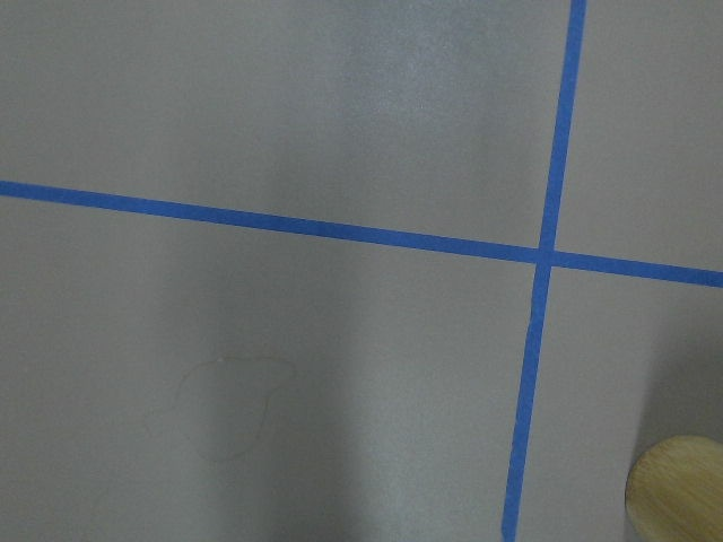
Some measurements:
From this vantage point, how far off is the surface at x=52, y=58?
(a) 21.5 centimetres
(b) 13.2 centimetres
(c) 35.1 centimetres
(d) 57.2 centimetres
c
Depth to the surface at x=685, y=171, please.
(a) 19.0 centimetres
(b) 33.4 centimetres
b
Measure the straight-line distance from the surface at x=307, y=390 to the surface at x=11, y=337.
(a) 13.4 centimetres
(b) 47.3 centimetres
(c) 31.1 centimetres
(d) 20.4 centimetres
d
What's the z-distance of the surface at x=11, y=337 from the camera?
(a) 97.0 centimetres
(b) 69.2 centimetres
(c) 35.2 centimetres
(d) 49.3 centimetres
c
What depth does the camera see the surface at x=393, y=58 at?
(a) 7.2 centimetres
(b) 15.7 centimetres
(c) 34.2 centimetres
c
Does the surface at x=703, y=111 lie beyond 50 centimetres of the camera?
(a) Yes
(b) No
b
Tell me the distance from the camera to the surface at x=307, y=390.
(a) 3.3 centimetres
(b) 15.8 centimetres
(c) 34.4 centimetres
(d) 7.2 centimetres
c
